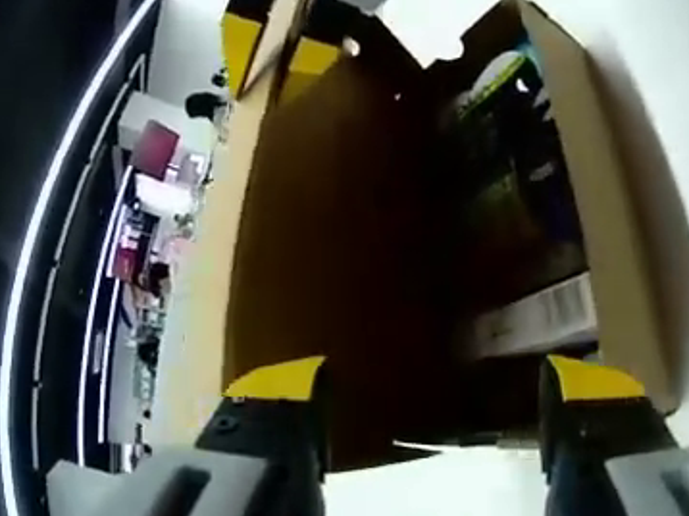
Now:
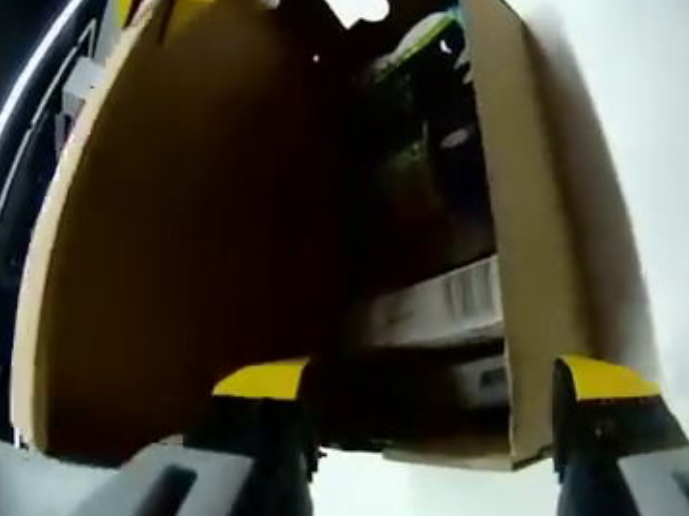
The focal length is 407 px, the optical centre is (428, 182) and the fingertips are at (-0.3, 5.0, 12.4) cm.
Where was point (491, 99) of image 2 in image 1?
[571, 134]
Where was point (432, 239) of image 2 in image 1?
[526, 261]
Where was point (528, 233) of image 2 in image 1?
[612, 253]
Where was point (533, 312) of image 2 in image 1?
[618, 319]
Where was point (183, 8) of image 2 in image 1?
[295, 81]
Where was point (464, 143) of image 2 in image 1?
[550, 175]
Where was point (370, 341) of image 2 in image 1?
[476, 353]
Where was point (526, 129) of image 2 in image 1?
[601, 159]
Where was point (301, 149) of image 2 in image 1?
[399, 186]
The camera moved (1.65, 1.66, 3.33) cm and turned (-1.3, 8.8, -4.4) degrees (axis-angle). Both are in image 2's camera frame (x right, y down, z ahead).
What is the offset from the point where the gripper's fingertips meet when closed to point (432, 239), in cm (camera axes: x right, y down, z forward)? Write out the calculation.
In image 1: (526, 261)
Lens distortion: too large to triangulate
Depth by eye: about 21.3 cm
Right of the camera = (x - centre x) * depth / focal length = (432 - 428) * 21.3 / 407 = 0.2 cm
Down from the camera = (y - centre y) * depth / focal length = (239 - 182) * 21.3 / 407 = 3.0 cm
Offset = (right, down, depth) - fingertips = (0.2, 3.0, 21.3) - (-0.3, 5.0, 12.4) = (0.5, -2.0, 8.9) cm
Between the fingers? no
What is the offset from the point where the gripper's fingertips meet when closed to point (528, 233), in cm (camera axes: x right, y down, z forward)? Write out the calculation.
In image 1: (612, 253)
Lens distortion: too large to triangulate
Depth by eye: about 16.3 cm
Right of the camera = (x - centre x) * depth / focal length = (528 - 428) * 16.3 / 407 = 4.0 cm
Down from the camera = (y - centre y) * depth / focal length = (233 - 182) * 16.3 / 407 = 2.0 cm
Offset = (right, down, depth) - fingertips = (4.0, 2.0, 16.3) - (-0.3, 5.0, 12.4) = (4.3, -3.0, 3.9) cm
Between the fingers? no
